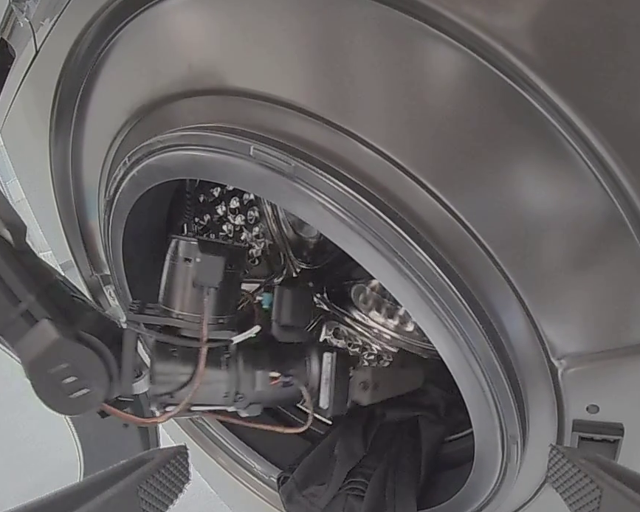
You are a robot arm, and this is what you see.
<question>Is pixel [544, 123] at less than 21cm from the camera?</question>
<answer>yes</answer>
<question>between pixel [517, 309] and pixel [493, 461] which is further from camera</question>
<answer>pixel [493, 461]</answer>
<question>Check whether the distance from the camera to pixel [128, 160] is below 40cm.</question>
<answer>yes</answer>
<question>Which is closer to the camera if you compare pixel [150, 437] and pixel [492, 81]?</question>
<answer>pixel [492, 81]</answer>
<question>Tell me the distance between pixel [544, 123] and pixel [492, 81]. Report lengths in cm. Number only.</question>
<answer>1.7</answer>
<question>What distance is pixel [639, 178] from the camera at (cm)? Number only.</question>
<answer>7.7</answer>
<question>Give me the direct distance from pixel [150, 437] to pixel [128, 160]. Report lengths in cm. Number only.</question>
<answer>30.8</answer>
